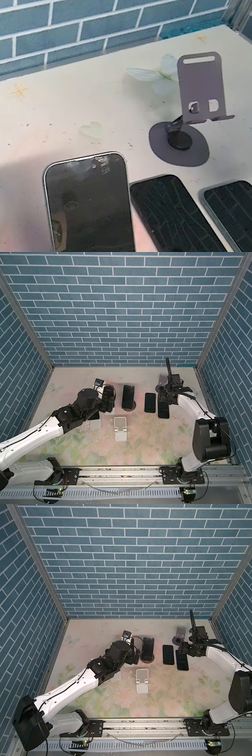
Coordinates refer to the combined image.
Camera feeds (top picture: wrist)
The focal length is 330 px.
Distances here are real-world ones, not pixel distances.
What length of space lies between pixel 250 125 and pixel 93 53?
0.915 ft

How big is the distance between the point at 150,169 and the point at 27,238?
196mm

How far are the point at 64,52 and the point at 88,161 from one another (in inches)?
15.01

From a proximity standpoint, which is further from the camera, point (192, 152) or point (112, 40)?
point (112, 40)

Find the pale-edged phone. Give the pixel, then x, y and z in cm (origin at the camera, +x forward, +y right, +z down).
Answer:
[93, 247], at (26.7, -2.6, 9.5)

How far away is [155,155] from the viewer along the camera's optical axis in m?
0.496

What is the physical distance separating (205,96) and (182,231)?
161 mm

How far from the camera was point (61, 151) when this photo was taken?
0.453m

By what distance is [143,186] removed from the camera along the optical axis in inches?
17.18

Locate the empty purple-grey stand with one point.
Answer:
(196, 91)

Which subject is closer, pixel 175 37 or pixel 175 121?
pixel 175 121

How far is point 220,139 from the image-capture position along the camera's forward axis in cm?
54.8

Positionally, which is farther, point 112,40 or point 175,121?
point 112,40

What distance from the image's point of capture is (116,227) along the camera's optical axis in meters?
0.276

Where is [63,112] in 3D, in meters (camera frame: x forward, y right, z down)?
(0.503, -0.096, -0.018)

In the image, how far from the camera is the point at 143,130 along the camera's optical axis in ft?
1.713

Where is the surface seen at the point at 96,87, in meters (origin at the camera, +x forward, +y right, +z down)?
(0.559, -0.052, -0.056)

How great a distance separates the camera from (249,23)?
791 mm

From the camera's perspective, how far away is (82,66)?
584 millimetres
